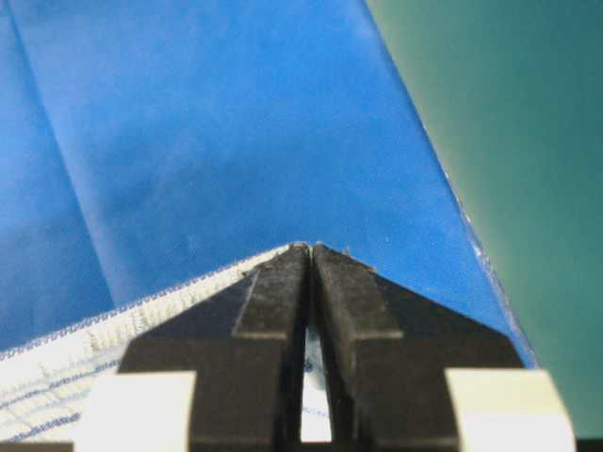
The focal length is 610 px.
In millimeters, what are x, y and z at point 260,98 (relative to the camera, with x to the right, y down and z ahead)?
(-19, -69, 309)

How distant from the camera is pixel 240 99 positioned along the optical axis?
0.307 m

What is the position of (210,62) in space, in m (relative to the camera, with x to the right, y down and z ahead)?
(-0.044, -0.087, 0.311)

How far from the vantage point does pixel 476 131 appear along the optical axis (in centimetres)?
31.0

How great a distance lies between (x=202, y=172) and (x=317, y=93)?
0.243 ft

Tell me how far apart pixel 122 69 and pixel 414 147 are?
5.96 inches

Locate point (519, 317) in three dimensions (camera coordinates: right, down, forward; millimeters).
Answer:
(106, 40, 293)

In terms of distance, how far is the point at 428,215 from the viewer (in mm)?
304

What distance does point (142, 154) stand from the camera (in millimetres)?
289

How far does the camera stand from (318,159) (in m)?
0.304

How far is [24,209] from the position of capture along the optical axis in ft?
0.893

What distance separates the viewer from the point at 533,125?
31.7cm

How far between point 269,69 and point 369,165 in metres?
0.072

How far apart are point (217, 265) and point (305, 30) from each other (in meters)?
0.137

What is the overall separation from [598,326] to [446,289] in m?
0.073

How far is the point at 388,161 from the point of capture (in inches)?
12.20

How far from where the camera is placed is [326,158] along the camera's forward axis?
1.000 ft
